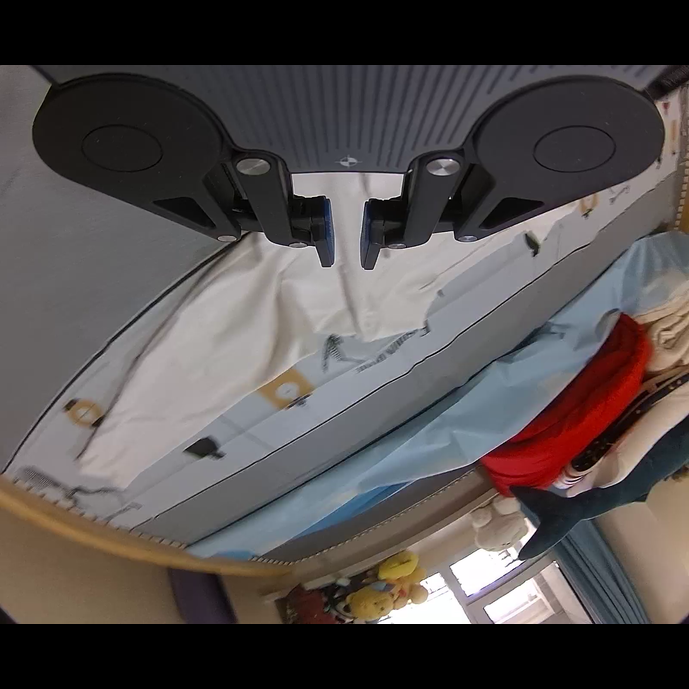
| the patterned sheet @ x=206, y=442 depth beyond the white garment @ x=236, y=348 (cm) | 7.7 |
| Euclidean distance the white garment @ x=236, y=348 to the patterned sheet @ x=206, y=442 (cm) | 18.1 |
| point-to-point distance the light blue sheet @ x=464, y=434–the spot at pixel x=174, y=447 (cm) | 51.9 |
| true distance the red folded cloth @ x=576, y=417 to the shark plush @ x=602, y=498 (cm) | 33.3 |
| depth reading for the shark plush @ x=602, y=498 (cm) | 59.2 |
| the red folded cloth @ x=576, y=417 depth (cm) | 56.9 |
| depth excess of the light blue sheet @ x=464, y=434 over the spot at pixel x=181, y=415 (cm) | 21.9 |
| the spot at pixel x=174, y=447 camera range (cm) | 39.9 |
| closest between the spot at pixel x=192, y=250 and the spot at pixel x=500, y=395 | spot at pixel x=192, y=250 |
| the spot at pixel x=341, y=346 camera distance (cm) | 40.8 |
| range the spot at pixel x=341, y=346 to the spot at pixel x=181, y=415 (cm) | 23.0 |
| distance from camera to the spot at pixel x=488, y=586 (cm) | 133.7 |
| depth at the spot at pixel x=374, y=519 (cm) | 97.4 |
